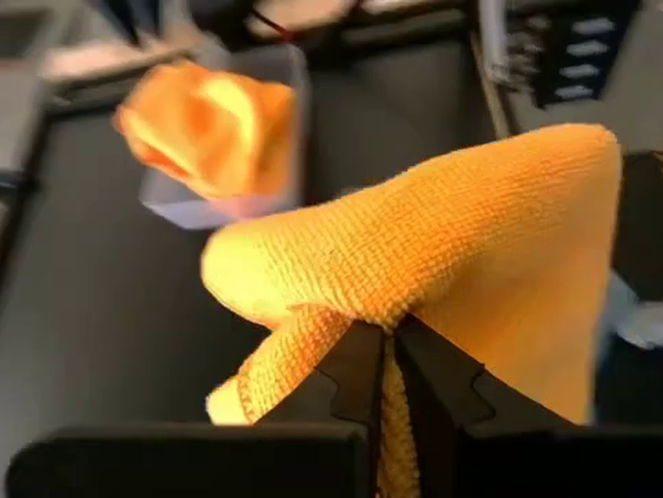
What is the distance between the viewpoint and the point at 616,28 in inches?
26.09

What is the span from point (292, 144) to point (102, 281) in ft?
1.02

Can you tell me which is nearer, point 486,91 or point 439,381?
point 439,381

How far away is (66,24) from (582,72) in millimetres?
2863

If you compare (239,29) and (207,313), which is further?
(239,29)

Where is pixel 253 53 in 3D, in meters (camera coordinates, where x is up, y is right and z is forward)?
(0.291, -0.116, 0.670)

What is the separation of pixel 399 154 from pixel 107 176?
0.45m

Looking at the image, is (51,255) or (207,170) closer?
(207,170)

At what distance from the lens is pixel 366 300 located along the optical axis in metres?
0.10

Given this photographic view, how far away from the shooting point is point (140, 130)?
53.6cm

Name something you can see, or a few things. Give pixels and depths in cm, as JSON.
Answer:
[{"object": "orange towel", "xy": [386, 263], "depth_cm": 10.1}]

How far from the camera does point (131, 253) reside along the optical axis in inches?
24.17

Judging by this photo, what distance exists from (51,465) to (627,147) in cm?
184.3

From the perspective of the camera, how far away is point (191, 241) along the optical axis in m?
0.60

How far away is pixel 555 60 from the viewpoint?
2.321 ft

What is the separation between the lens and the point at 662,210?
132.2cm

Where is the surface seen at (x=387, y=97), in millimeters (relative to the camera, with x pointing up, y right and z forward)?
(217, 80, 641)

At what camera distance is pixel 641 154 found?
4.733 feet
